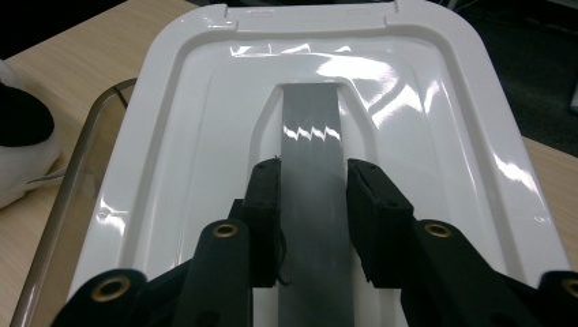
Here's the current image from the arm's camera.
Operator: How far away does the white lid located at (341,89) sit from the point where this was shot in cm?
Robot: About 16.4 centimeters.
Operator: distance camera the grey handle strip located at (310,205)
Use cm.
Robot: About 11.0 centimeters.
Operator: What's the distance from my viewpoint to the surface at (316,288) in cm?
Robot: About 9.1 centimeters.
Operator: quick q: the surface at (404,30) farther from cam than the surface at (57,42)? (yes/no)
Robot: No.
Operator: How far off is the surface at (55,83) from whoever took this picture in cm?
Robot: About 42.6 centimeters.
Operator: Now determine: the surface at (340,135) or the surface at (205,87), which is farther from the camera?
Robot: The surface at (205,87).
